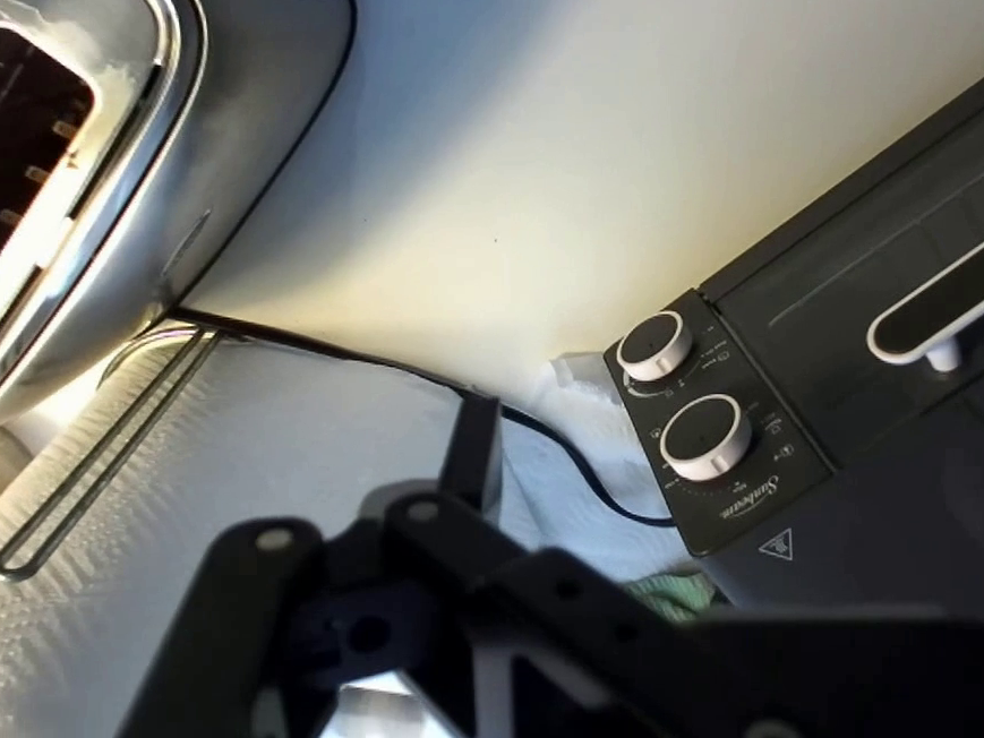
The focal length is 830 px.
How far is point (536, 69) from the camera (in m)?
0.45
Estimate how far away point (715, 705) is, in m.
0.07
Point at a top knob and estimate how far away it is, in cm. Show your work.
Position in the image: (655, 346)
Endpoints: (629, 374), (683, 320)
Apparent size = √((683 - 629)² + (374 - 320)²) = 76 px
Physical size ≈ 4.1 cm
Distance from the camera = focal length · physical size / apparent size = 830 · 4.1 / 76 = 44.8 cm
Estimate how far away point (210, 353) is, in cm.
47.1
